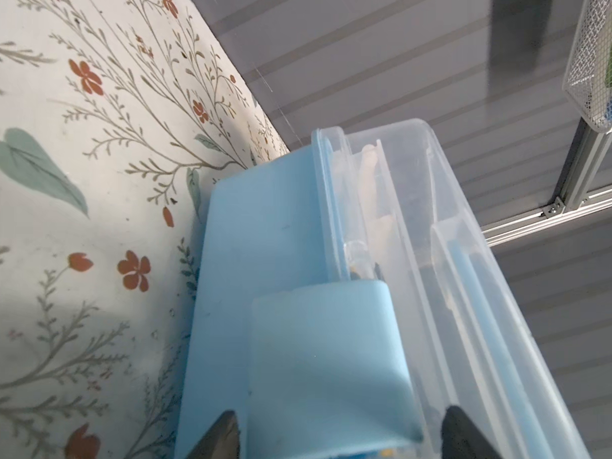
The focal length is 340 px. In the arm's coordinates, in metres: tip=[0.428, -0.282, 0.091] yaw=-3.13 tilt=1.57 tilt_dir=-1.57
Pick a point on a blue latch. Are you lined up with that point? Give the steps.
Blue latch: at (327, 366)
Where the gripper would land if lowered vertically: (336, 430)
Error right in the picture ≈ -0.010 m
Error up in the picture ≈ 0.012 m
Picture right, in the arm's axes = (cos(yaw), sin(yaw)) = (cos(-3.13), sin(-3.13)) = (-1.000, -0.012)
Picture up, in the arm's axes = (-sin(yaw), cos(yaw)) = (0.012, -1.000)
Move = error right × picture right + error up × picture up = -0.010 × (-1.000, -0.012) + 0.012 × (0.012, -1.000) = (0.010, -0.012) m
Goal = tip + move = (0.428, -0.282) + (0.010, -0.012) = (0.438, -0.294) m
Distance to move = √(0.010² + (-0.012)²) = 0.016 m
Lined up (within 0.02 m)? 0.016 < 0.02, so yes
